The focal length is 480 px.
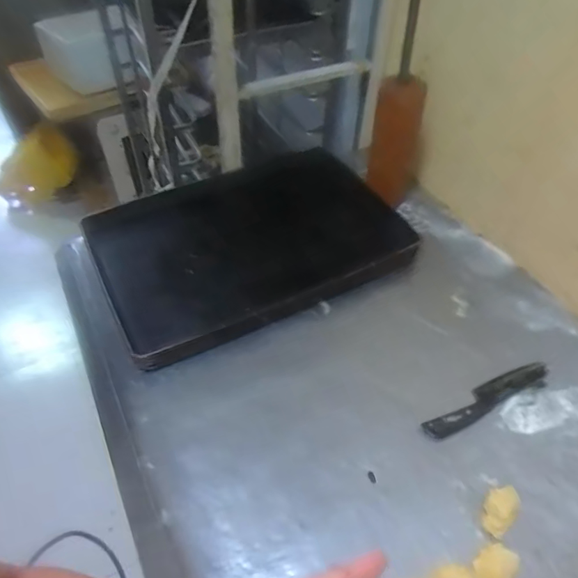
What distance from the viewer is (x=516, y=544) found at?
633mm

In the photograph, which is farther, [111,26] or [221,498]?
[111,26]

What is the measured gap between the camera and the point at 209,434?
71.7cm

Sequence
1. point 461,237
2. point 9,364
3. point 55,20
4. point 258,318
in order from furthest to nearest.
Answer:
point 9,364
point 55,20
point 461,237
point 258,318

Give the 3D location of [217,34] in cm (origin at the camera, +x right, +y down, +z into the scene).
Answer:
(-13.0, -46.5, 87.7)

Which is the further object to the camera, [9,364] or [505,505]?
[9,364]

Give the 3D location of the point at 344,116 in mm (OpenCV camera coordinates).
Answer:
(139, -431, 1201)

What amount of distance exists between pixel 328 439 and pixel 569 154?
23.70 inches

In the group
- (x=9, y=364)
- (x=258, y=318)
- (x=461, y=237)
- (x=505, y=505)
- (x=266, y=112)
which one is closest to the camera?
(x=505, y=505)

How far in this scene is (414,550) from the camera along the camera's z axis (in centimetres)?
62.4

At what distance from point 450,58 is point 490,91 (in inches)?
5.49

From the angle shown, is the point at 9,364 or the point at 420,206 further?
the point at 9,364

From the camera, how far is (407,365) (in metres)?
0.798

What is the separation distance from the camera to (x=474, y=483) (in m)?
0.675

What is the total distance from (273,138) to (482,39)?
0.550m

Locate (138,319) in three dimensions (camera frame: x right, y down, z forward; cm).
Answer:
(-25.5, 5.3, 81.4)

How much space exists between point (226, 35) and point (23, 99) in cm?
107.5

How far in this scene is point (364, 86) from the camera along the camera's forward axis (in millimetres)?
1116

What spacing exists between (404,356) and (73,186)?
4.881 feet

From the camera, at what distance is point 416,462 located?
0.695m

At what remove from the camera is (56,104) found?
1563 mm

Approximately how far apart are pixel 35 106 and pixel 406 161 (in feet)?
4.207

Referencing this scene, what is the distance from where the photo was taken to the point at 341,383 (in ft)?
2.556
